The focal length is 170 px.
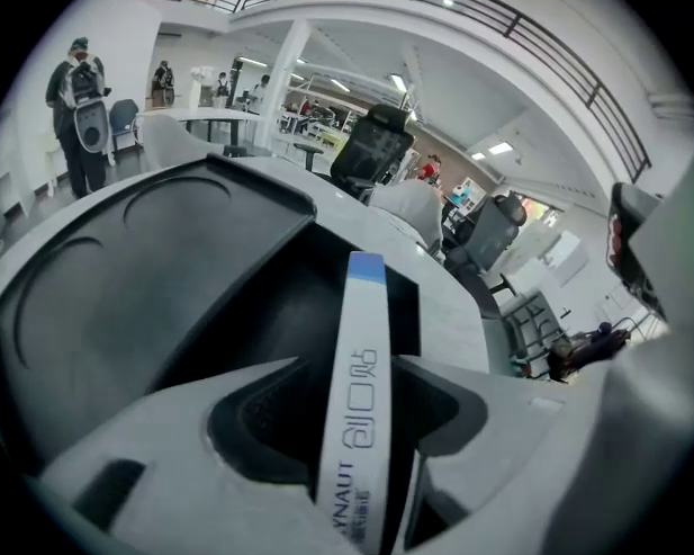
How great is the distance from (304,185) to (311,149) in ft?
3.51

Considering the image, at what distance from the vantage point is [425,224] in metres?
0.98

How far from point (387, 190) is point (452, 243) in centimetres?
100.2

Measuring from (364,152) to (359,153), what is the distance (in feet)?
0.16

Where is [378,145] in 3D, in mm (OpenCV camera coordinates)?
(224, -955, 1036)

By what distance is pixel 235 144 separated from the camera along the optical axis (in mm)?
870

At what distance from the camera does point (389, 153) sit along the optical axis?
1008 millimetres

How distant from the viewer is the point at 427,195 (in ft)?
3.12

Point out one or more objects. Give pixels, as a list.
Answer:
- bandage box (359, 408)

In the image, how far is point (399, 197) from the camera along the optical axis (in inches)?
39.25

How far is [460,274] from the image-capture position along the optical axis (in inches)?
43.61

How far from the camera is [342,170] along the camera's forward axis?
1238mm

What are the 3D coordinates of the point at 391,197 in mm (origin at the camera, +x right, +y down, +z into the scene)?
(283, -506, 993)

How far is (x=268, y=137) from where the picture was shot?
7.950ft
